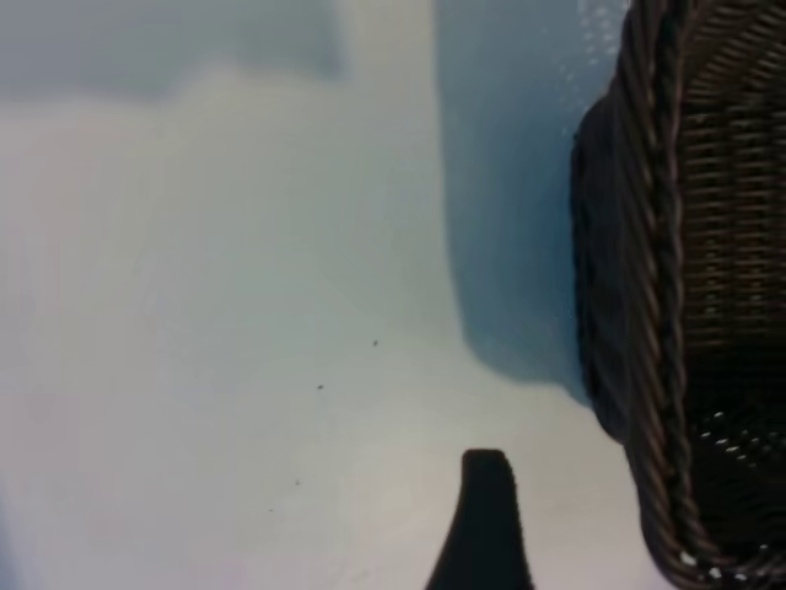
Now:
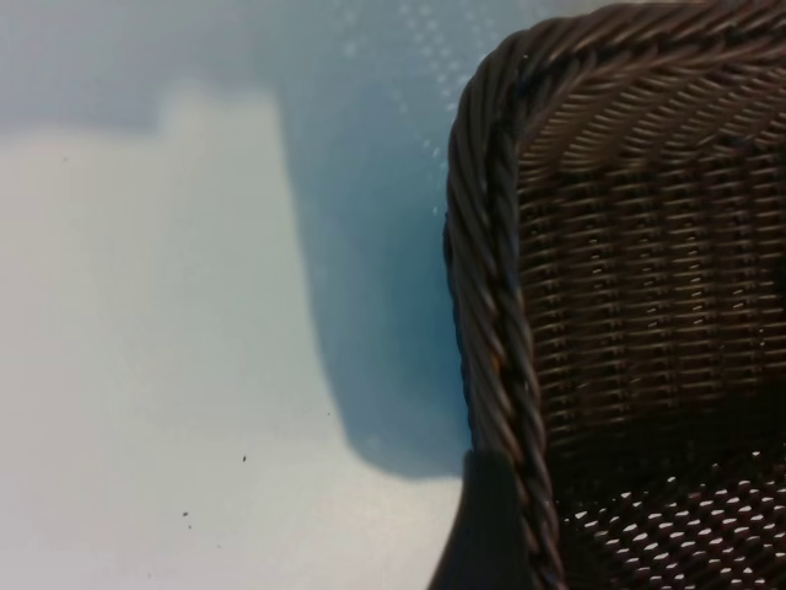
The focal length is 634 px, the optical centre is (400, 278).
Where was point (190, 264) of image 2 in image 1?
[344, 167]
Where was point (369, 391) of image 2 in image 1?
[488, 297]
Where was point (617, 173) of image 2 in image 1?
[735, 109]
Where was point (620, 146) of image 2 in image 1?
[743, 79]
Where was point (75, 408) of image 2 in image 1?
[241, 284]
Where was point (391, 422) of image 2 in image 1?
[506, 328]
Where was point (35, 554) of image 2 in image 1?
[200, 408]
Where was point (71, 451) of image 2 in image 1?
[236, 322]
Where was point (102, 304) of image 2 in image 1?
[269, 195]
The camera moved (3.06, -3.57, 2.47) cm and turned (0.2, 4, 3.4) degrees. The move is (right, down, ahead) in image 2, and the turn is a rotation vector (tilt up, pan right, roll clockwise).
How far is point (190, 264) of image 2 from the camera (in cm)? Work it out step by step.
Match in image 1: (344, 167)
Lens distortion: small
Corrected for the turn = (344, 167) rotated by (-0.2, -4, -3.4) degrees = (293, 173)
Shift in x = 293 - 190 = 103 px
Pixels from centre = 293 - 400 = -107 px
Depth = (focal length * move right - pixels from centre * move ahead) / shift = (634 * 3.06 - (-107) * 2.47) / 103 = (1940.04 - (-264.29)) / 103 = 2204.33 / 103 = 21.4 cm
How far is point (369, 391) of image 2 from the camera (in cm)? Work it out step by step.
Match in image 1: (488, 297)
Lens distortion: small
Corrected for the turn = (488, 297) rotated by (-0.2, -4, -3.4) degrees = (444, 295)
Shift in y = 295 - 391 = -96 px
Pixels from centre = 295 - 278 = 17 px
Depth = (focal length * move down - pixels from centre * move ahead) / shift = (634 * (-3.57) - 17 * 2.47) / (-96) = (-2263.38 - 41.99) / (-96) = -2305.37 / (-96) = 24.0 cm
